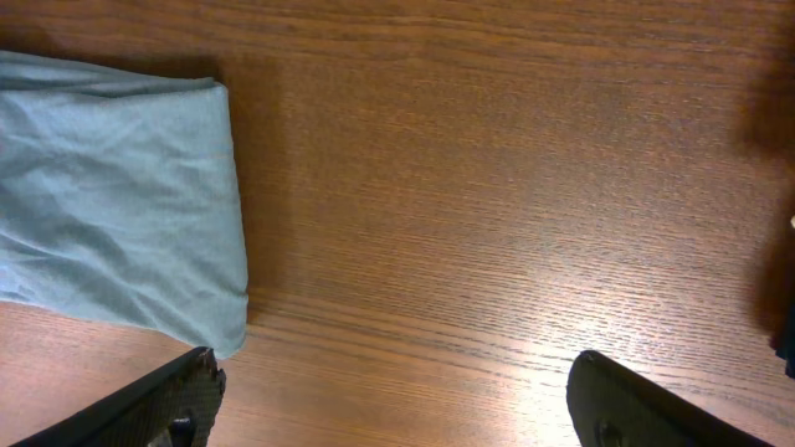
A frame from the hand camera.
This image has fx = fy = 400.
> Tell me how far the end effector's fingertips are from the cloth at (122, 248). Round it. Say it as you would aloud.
Twenty centimetres.
